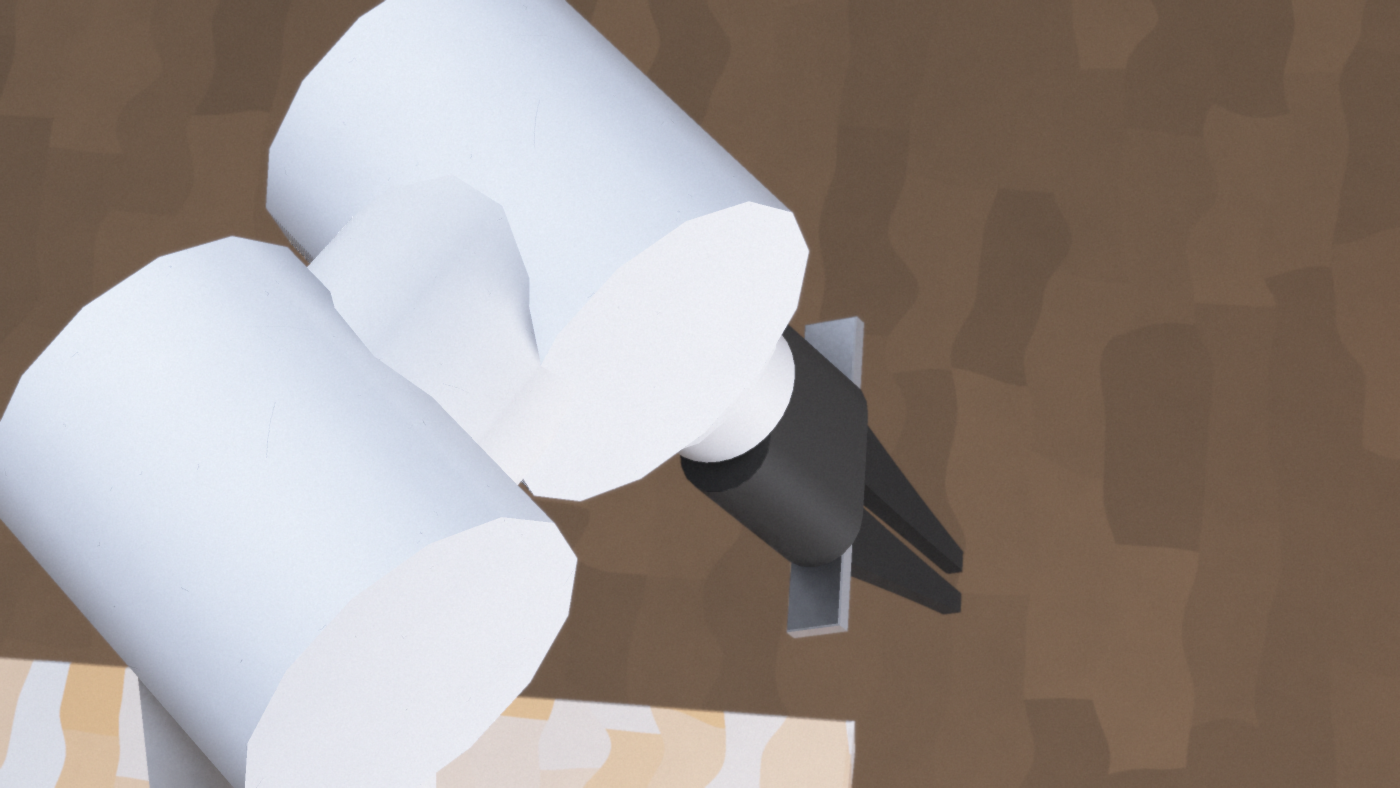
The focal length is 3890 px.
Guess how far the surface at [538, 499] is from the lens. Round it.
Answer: The surface at [538, 499] sits about 2.57m away.
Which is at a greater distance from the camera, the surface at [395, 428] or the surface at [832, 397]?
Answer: The surface at [832, 397] is more distant.
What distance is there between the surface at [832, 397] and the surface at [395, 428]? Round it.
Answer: roughly 0.26m
